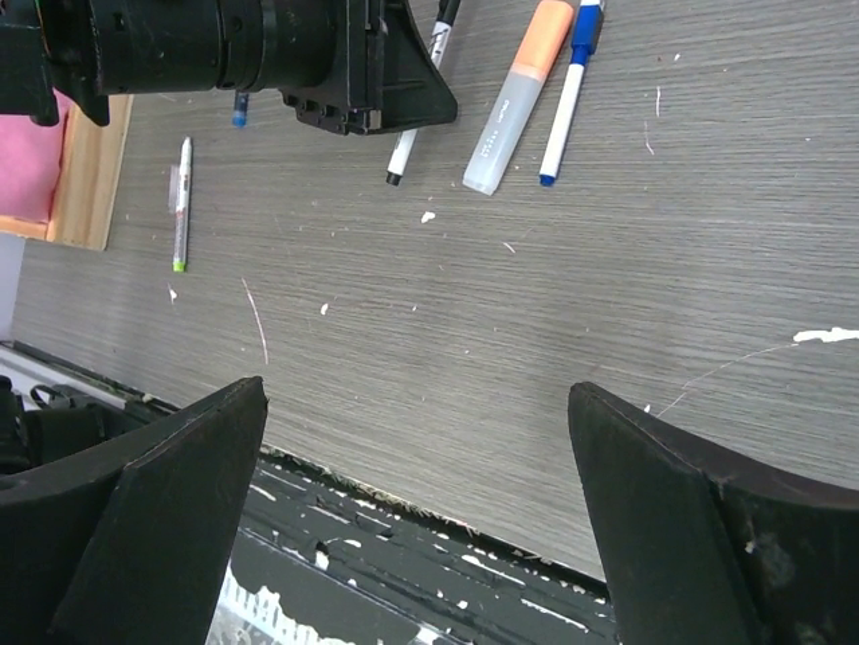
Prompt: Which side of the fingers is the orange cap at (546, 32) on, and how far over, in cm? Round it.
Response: Best guess: 8 centimeters to the right.

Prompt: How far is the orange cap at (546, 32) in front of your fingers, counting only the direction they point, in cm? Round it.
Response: Still 25 centimeters.

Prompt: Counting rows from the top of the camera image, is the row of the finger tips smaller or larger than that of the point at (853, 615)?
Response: The row number is smaller for the finger tips.

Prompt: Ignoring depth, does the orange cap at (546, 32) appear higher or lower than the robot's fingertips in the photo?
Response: In the photo, the orange cap at (546, 32) appears higher than the robot's fingertips.

